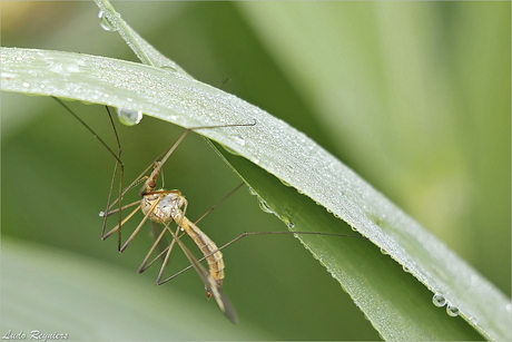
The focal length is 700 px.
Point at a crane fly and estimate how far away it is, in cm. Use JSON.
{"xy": [167, 215], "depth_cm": 9.1}
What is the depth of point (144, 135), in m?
0.109
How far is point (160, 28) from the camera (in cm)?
11.0
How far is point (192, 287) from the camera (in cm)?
10.4
